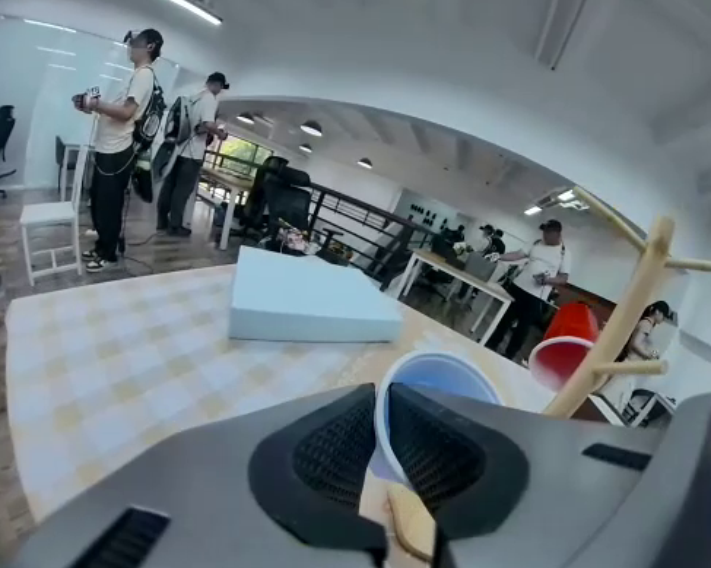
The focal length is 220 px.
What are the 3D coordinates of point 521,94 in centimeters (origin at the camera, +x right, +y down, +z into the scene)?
(190.1, -225.5, 167.0)

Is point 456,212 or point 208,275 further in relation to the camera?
point 456,212

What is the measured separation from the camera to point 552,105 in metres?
1.544

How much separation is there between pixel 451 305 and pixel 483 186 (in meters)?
2.959

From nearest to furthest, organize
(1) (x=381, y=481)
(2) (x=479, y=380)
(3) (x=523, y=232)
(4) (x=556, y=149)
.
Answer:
(2) (x=479, y=380) < (1) (x=381, y=481) < (4) (x=556, y=149) < (3) (x=523, y=232)

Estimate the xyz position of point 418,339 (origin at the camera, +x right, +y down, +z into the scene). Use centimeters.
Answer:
(15.2, 13.8, 52.2)

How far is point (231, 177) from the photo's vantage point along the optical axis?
2354 mm

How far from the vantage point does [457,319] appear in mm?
3103

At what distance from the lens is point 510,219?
4251mm

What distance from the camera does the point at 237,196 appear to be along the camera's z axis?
7.158 ft

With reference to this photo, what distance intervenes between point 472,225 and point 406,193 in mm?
1714

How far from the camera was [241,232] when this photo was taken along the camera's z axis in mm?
2586

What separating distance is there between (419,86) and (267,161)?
208.5 centimetres

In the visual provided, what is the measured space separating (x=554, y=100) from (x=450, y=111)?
131.7 centimetres

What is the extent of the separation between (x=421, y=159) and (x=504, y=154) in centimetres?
279.7

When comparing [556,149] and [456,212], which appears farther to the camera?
[456,212]

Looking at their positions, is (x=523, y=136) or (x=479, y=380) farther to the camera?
(x=523, y=136)

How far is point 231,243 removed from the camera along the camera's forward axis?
8.666 ft

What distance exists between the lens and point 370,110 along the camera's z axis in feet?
8.445

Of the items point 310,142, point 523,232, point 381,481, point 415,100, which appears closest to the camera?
point 381,481

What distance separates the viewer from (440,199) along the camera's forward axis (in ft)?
15.301

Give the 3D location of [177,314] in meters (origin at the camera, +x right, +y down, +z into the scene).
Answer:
(-0.281, 0.049, 0.303)

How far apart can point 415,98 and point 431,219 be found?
116.49 inches
